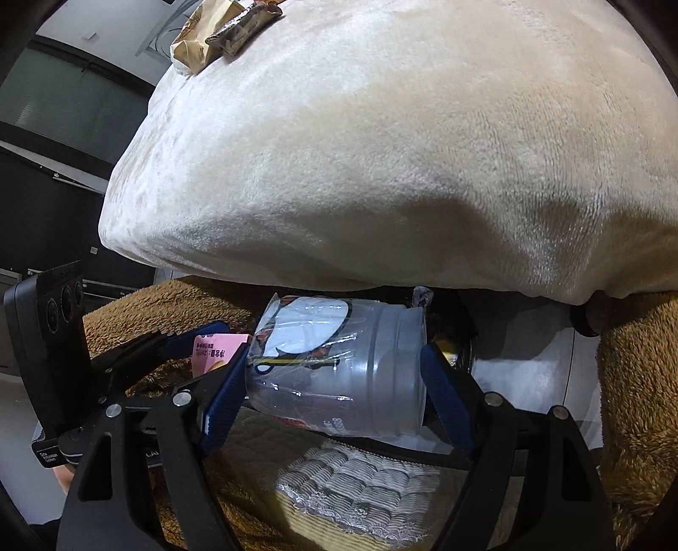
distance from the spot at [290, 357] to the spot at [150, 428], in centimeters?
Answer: 6.3cm
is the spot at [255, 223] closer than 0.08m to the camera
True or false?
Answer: false
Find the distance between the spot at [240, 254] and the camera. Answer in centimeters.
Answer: 16.5cm
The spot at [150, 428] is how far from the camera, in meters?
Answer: 0.061m
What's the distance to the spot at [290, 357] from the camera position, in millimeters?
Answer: 101mm
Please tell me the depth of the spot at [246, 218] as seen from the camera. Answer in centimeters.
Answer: 12.1cm
